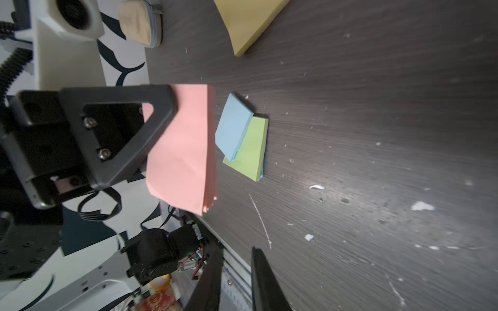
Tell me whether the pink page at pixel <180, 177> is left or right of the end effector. left
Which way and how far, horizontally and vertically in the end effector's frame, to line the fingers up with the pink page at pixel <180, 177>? left 4.0 centimeters, up 2.5 centimeters
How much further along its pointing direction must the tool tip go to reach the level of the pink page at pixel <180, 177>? 3.5 centimeters
